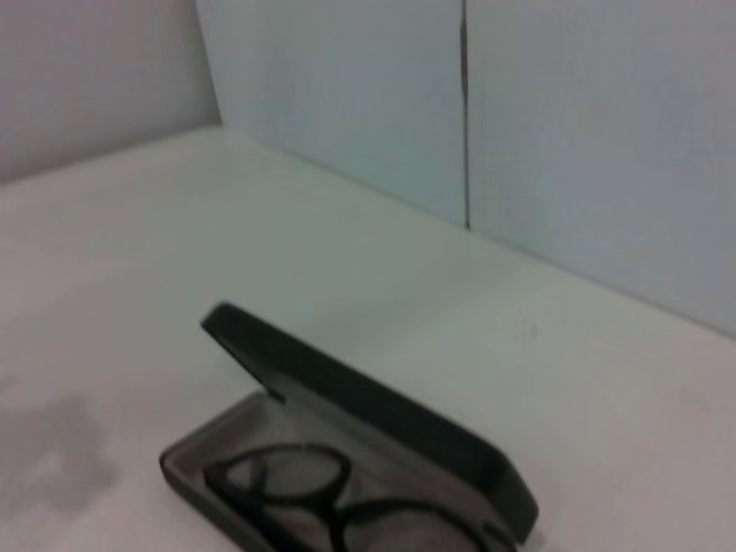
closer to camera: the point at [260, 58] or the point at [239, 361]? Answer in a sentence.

It's the point at [239, 361].

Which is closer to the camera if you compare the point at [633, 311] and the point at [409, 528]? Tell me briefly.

Going with the point at [409, 528].

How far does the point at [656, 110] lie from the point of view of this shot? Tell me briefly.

Maybe 37.0 centimeters.

